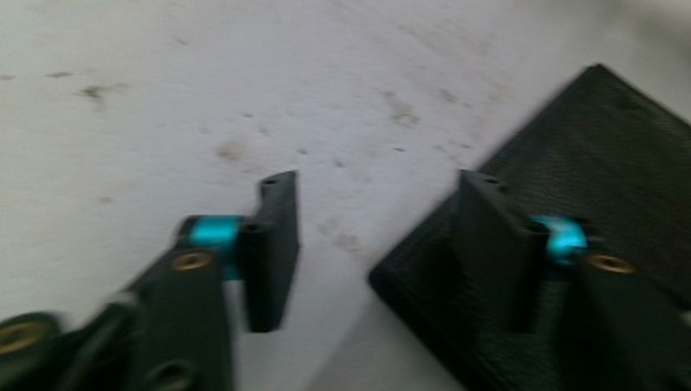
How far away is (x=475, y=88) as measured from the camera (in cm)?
18.1

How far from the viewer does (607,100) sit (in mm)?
198

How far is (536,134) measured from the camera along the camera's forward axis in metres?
0.168

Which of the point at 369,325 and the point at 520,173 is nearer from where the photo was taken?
the point at 369,325

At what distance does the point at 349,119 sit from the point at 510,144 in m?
0.076

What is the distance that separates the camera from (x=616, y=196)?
0.520 ft

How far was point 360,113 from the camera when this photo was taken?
5.92 inches

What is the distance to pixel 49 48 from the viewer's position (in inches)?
5.01

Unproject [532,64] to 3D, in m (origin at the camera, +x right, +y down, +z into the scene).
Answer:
(0.111, -0.078, 0.208)

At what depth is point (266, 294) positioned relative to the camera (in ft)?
0.244

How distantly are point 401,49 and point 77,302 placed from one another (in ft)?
0.554

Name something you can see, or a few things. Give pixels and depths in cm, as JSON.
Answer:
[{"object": "black case", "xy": [602, 163], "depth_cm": 16.8}]

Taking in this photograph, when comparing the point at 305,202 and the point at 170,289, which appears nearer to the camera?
the point at 170,289

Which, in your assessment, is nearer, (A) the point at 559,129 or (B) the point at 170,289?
(B) the point at 170,289

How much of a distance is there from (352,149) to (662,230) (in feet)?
0.449

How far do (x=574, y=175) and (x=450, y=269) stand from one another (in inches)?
3.81

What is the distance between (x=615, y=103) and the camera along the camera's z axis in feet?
0.653

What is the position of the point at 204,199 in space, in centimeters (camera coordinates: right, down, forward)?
(-4.5, 0.1, 11.2)
